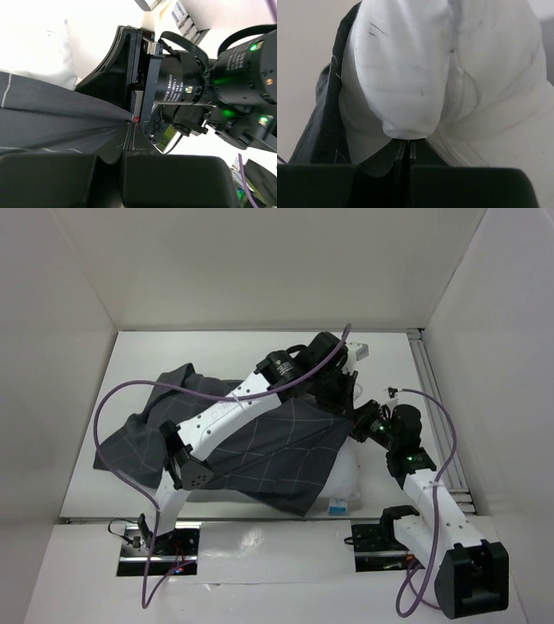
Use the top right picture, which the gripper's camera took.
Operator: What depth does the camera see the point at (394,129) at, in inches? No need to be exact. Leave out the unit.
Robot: 5
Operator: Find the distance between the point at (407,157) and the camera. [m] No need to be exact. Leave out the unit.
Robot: 0.09
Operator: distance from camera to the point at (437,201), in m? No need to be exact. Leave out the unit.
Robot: 0.03
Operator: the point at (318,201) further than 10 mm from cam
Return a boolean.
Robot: True
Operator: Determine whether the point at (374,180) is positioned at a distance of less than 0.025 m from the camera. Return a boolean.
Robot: False
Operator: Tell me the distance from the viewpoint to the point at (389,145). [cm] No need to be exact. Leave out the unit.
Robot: 10
